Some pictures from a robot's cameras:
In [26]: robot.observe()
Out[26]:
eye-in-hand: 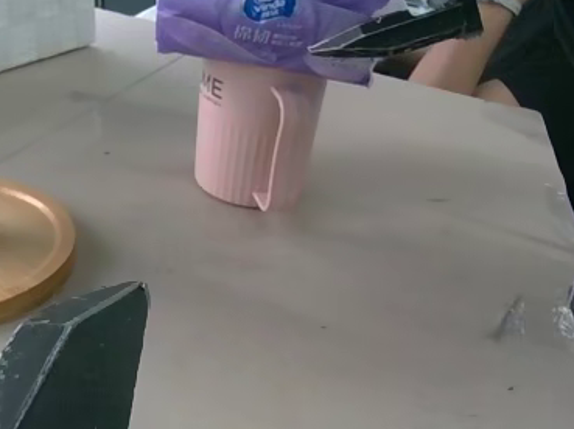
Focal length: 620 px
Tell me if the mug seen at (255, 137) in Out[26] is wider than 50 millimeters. Yep.
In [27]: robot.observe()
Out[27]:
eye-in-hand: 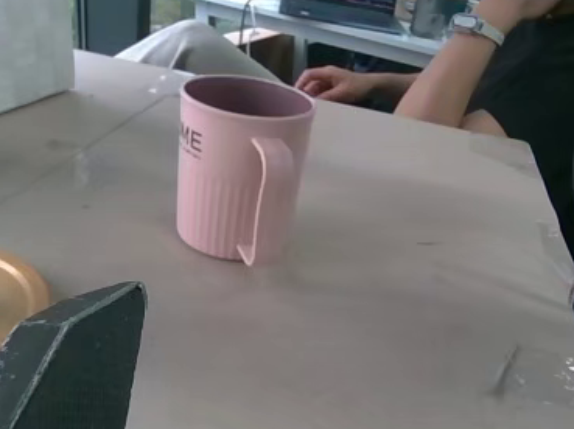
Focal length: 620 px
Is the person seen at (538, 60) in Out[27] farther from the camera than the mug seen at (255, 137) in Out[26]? Yep.
